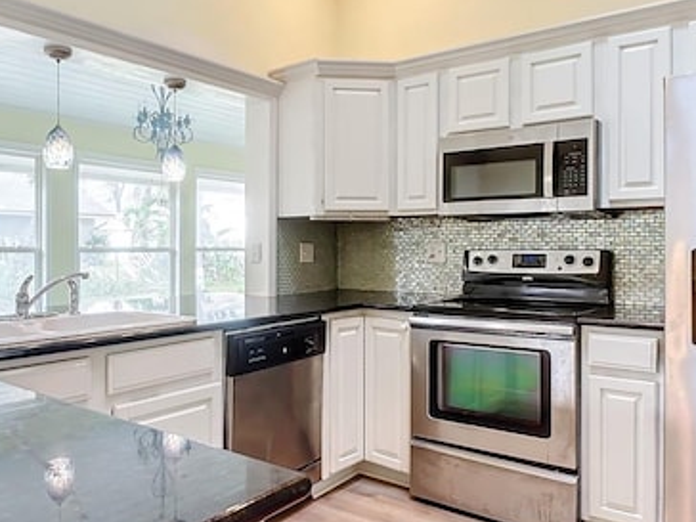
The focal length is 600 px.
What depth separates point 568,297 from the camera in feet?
9.56

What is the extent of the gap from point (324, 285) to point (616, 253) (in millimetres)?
1703

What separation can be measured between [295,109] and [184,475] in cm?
282

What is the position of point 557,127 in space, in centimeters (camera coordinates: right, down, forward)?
(95, -61, 270)

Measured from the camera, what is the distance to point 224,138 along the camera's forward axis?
5.83 meters

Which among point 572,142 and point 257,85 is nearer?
point 572,142

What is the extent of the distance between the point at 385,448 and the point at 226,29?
7.67 feet

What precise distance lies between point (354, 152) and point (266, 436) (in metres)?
1.54

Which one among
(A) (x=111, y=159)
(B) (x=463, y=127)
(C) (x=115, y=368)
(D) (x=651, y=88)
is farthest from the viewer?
(A) (x=111, y=159)

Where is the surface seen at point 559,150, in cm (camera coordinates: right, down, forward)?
(95, -50, 269)

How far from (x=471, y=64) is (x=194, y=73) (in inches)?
54.8

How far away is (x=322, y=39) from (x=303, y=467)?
2.61 metres

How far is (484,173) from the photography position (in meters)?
2.91

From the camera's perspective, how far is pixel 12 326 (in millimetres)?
2279

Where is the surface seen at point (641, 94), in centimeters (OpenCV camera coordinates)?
(125, -71, 255)

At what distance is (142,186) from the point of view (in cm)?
551

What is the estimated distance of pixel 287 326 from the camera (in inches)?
110

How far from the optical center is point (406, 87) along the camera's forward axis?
10.5ft

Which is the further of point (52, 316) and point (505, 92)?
point (505, 92)

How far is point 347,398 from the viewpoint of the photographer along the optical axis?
306 centimetres

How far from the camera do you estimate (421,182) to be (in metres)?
3.15

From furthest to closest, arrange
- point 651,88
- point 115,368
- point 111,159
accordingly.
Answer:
point 111,159 → point 651,88 → point 115,368

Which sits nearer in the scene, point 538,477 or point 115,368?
point 115,368
